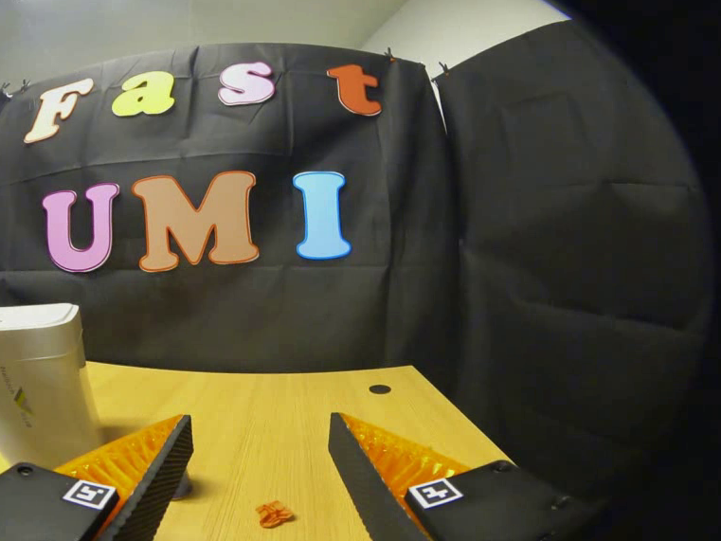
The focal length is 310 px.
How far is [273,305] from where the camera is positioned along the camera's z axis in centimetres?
82.1

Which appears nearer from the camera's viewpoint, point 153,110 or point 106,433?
point 106,433

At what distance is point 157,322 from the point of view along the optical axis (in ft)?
2.35

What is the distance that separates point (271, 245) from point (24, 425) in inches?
29.36

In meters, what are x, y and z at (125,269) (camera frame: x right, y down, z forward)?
(-0.641, -0.022, 0.691)

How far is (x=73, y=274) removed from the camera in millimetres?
631

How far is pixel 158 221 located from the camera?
72.5 cm

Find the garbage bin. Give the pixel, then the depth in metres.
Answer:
(27, 389), 0.172 metres

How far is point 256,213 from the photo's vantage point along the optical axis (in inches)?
32.14

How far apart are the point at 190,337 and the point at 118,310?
0.785 ft

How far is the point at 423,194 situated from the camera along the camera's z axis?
0.98 metres

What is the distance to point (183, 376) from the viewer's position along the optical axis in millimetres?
649

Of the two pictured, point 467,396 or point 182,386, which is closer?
point 182,386

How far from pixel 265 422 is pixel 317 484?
207mm

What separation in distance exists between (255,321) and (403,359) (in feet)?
1.54

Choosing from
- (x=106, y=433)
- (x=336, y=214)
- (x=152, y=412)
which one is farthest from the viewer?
(x=336, y=214)

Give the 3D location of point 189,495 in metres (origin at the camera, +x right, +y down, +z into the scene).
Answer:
(-0.190, 0.330, 0.254)

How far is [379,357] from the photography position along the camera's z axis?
2.977 feet
